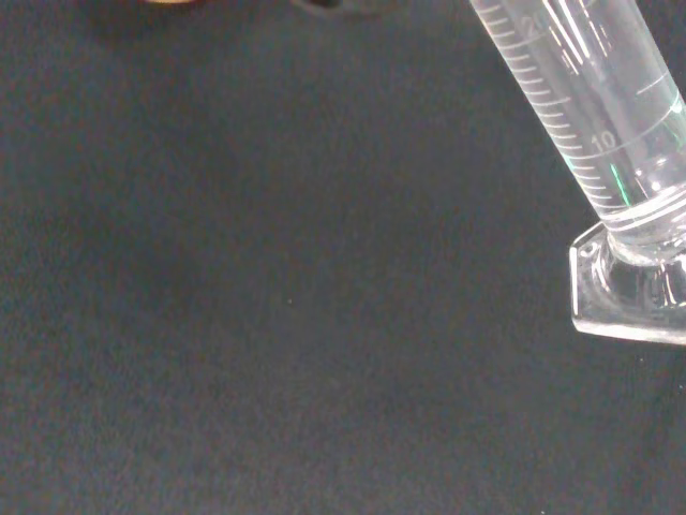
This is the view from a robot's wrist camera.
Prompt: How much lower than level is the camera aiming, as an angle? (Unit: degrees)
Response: 82

